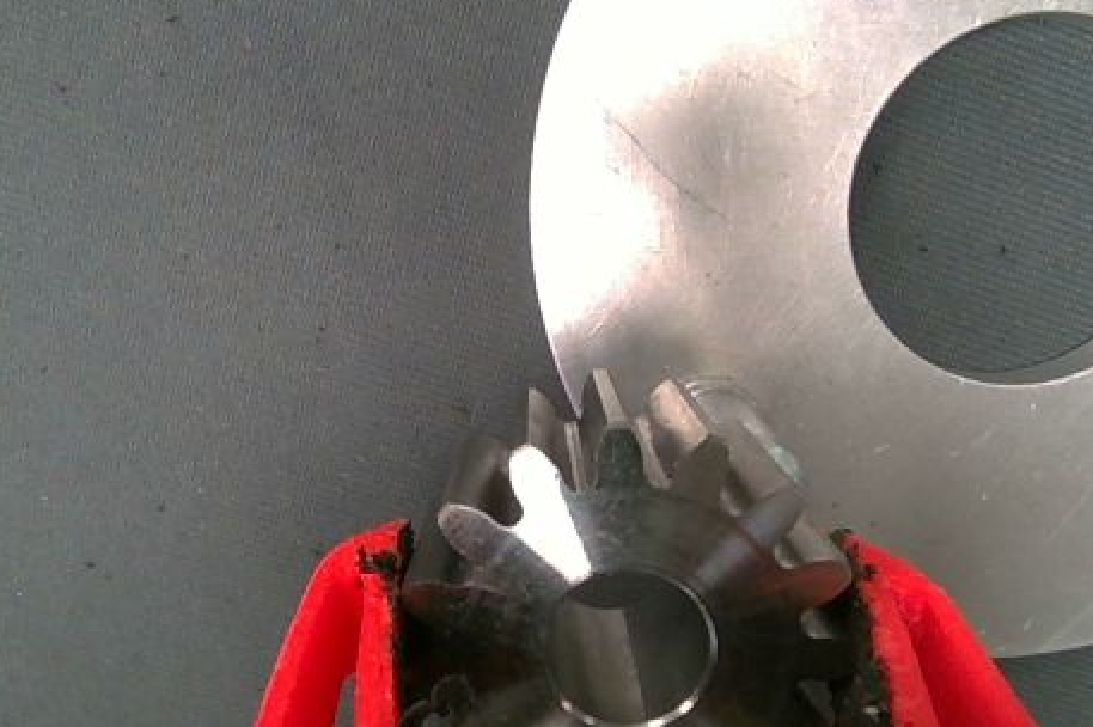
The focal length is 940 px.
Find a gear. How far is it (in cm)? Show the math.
Pixel: (632, 579)
Edges: (407, 607), (823, 618)
Size in the image = √((823 − 407)² + (618 − 607)²) = 416 px
Actual size ≈ 3.8 cm
Distance from the camera = focal length × actual size / size in the image = 940 × 3.8 / 416 = 8.6 cm
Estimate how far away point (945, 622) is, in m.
0.079
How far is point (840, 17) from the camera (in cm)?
12.9
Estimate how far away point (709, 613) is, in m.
0.082
